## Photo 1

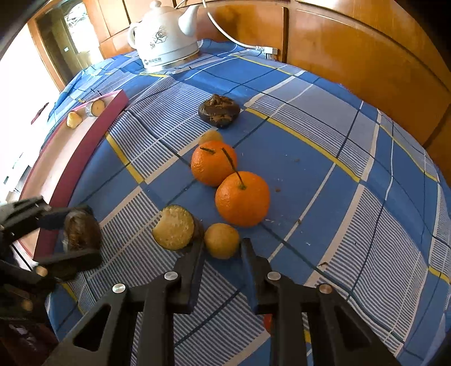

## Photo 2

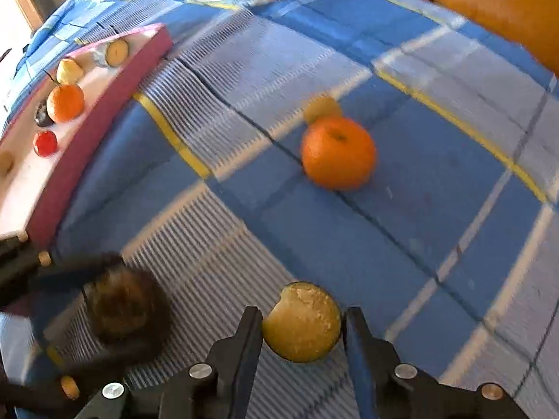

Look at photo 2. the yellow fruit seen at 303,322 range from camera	11 centimetres
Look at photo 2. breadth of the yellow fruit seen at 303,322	3 centimetres
